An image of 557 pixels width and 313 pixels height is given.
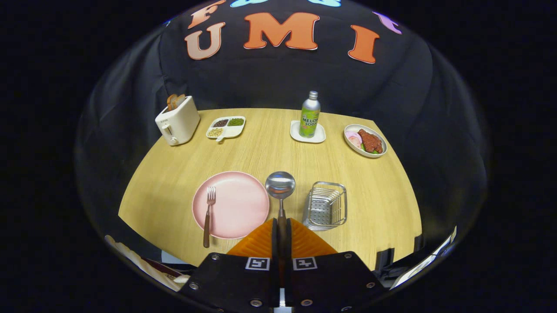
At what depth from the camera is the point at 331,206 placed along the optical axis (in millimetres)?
318

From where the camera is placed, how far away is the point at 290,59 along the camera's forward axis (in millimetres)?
499

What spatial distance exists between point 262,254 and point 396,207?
43.6 cm

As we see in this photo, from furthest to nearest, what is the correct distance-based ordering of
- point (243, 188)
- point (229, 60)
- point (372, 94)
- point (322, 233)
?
1. point (372, 94)
2. point (229, 60)
3. point (243, 188)
4. point (322, 233)

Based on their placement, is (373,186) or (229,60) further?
(229,60)

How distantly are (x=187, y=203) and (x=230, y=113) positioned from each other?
52.8cm

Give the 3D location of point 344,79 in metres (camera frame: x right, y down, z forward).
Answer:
(0.312, -0.474, 0.539)

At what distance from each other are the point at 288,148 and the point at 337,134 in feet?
0.74

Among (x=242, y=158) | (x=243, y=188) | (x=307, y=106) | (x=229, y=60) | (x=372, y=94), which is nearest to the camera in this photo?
(x=243, y=188)

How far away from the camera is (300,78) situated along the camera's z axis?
22.95 inches

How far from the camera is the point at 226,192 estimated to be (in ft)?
1.16

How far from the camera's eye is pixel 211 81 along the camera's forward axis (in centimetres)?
62.8

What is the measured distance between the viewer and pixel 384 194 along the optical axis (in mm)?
343

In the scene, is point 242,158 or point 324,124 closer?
point 242,158

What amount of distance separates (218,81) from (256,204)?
779 millimetres

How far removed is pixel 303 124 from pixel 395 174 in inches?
15.61

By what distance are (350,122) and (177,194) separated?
2.521ft

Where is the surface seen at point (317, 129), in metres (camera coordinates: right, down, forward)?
(0.139, -0.149, 0.539)

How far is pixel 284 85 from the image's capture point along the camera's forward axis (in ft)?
2.07

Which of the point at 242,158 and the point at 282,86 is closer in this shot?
the point at 242,158

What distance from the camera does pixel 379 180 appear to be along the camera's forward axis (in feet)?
1.25

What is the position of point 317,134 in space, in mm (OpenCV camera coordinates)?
(136, -123, 523)

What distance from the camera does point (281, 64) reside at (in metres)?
0.53
